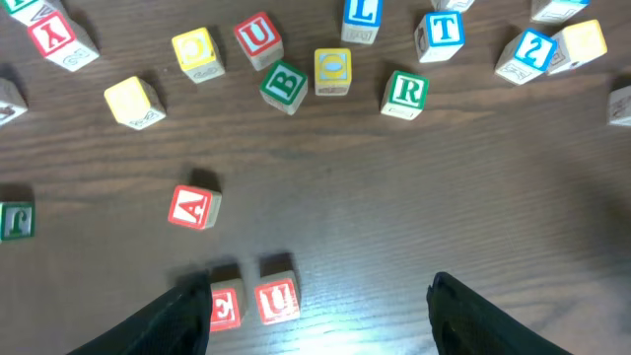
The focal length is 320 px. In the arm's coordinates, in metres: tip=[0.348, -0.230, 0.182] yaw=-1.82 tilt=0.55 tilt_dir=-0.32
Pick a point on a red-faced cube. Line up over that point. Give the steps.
Red-faced cube: at (195, 202)
Spot straight below the gripper: (307, 235)
Error right in the picture ~ -0.090 m
Error up in the picture ~ 0.028 m
Picture right, in the arm's axes = (cos(yaw), sin(yaw)) = (cos(-1.82), sin(-1.82)) = (-0.247, -0.969)
Picture up, in the arm's axes = (-sin(yaw), cos(yaw)) = (0.969, -0.247)
Move = error right * picture right + error up * picture up = -0.090 * (-0.247, -0.969) + 0.028 * (0.969, -0.247) = (0.049, 0.080) m
Goal = tip + move = (0.348, -0.230) + (0.049, 0.080) = (0.397, -0.150) m
Length of the move = sqrt(0.049**2 + 0.080**2) = 0.094 m
Lined up already (within 0.02 m)? 0.094 >= 0.02, so no
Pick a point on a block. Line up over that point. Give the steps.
Block: at (259, 39)
Spot straight below the gripper: (307, 235)
Error right in the picture ~ -0.042 m
Error up in the picture ~ 0.161 m
Picture right, in the arm's axes = (cos(yaw), sin(yaw)) = (cos(-1.82), sin(-1.82)) = (-0.247, -0.969)
Picture up, in the arm's axes = (-sin(yaw), cos(yaw)) = (0.969, -0.247)
Move = error right * picture right + error up * picture up = -0.042 * (-0.247, -0.969) + 0.161 * (0.969, -0.247) = (0.166, 0.001) m
Goal = tip + move = (0.348, -0.230) + (0.166, 0.001) = (0.514, -0.229) m
Length of the move = sqrt(0.166**2 + 0.001**2) = 0.166 m
Lined up already (within 0.02 m)? 0.166 >= 0.02, so no
